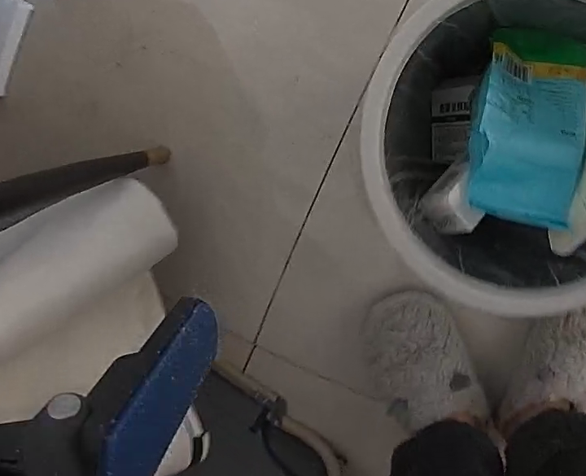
Report the depth value at the white roll. In m, please. If something is missing from the image, reply "unknown".
0.407 meters
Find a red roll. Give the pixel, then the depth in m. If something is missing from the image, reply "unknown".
unknown
